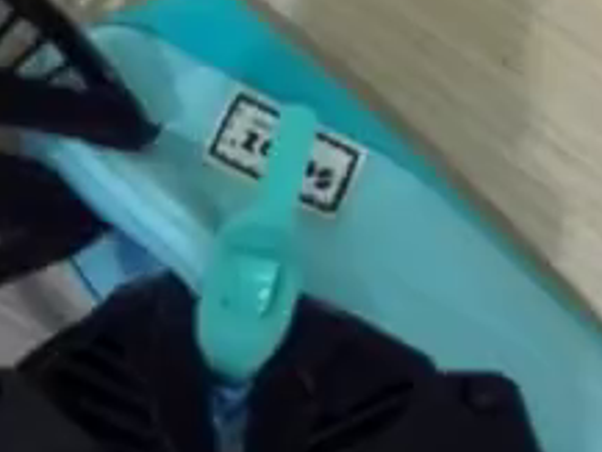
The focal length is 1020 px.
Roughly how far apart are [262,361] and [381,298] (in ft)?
0.17

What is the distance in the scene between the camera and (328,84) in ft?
0.84

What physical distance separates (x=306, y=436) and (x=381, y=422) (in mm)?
12

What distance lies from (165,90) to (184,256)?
0.05 m

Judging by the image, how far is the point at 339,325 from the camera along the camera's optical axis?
182mm

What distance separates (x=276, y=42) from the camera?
0.25 metres

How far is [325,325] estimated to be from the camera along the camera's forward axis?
18.2 cm

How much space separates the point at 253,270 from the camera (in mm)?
185

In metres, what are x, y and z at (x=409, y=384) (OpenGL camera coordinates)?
(0.018, -0.026, -0.169)

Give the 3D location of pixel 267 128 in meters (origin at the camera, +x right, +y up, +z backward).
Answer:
(-0.007, 0.021, -0.219)

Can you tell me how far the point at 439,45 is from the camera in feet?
0.87

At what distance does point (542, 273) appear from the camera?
0.910 feet

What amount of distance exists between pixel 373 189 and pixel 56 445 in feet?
0.32

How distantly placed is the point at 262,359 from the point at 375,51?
4.38 inches

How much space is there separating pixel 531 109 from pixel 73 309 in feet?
0.45

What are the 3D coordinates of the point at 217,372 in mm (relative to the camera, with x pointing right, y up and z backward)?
(-15, -26, -181)

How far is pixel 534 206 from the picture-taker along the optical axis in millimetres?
276

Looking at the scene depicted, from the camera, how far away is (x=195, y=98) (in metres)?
0.22
